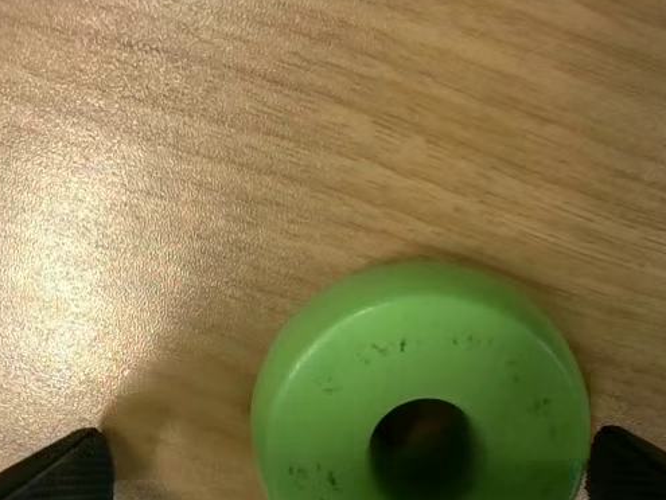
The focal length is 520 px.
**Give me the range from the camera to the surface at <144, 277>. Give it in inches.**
3.6

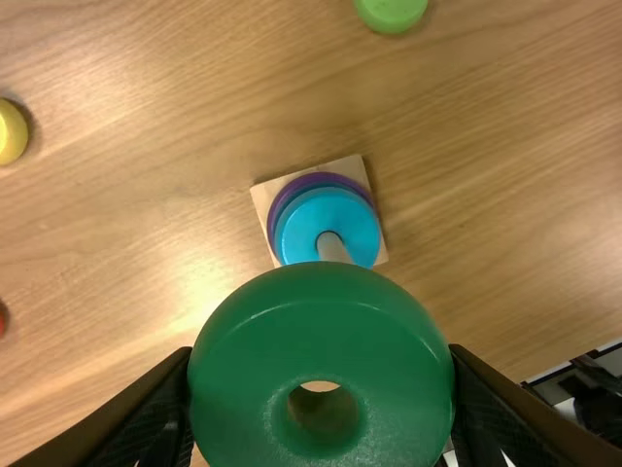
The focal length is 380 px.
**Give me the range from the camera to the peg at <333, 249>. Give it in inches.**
7.7

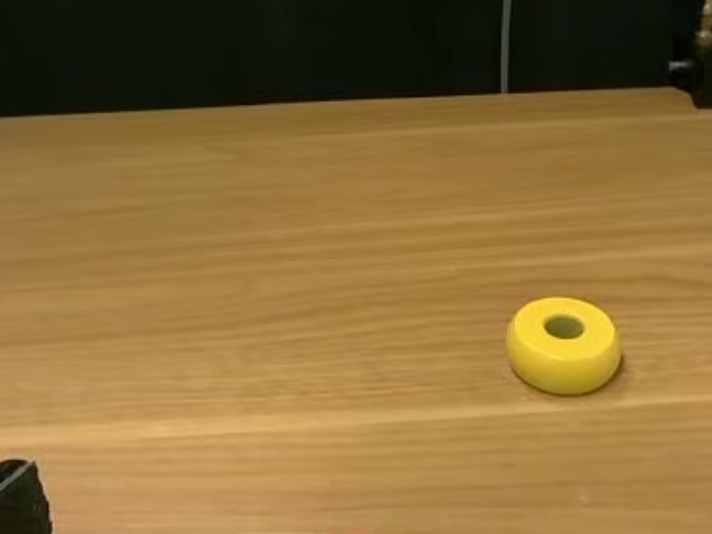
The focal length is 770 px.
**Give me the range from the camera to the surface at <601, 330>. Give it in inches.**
12.5

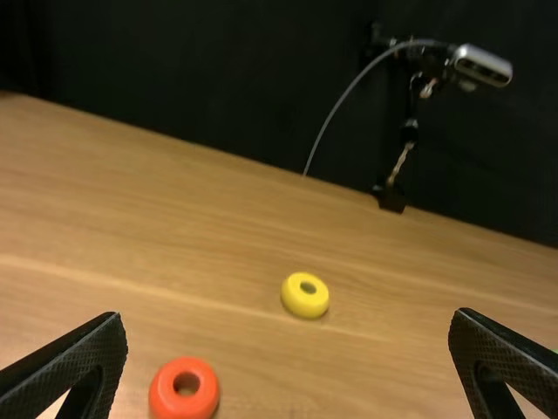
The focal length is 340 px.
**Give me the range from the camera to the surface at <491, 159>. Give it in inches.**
29.2

